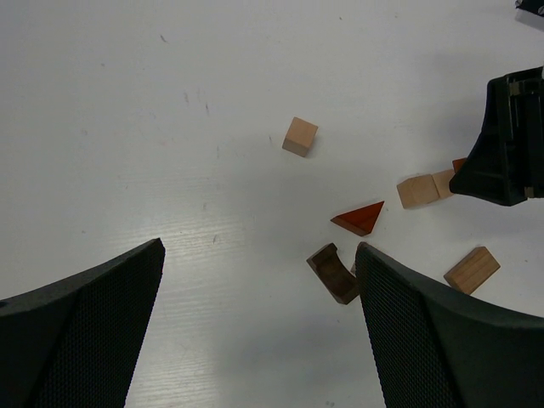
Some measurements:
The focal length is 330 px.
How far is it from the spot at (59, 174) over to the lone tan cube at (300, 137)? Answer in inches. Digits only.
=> 10.8
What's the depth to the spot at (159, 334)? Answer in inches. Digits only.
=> 13.6
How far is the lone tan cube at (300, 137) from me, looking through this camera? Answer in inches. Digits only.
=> 14.8
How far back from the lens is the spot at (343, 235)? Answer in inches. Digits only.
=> 15.2
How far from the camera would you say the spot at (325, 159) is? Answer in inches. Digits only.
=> 15.9
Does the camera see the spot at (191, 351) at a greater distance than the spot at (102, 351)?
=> Yep.
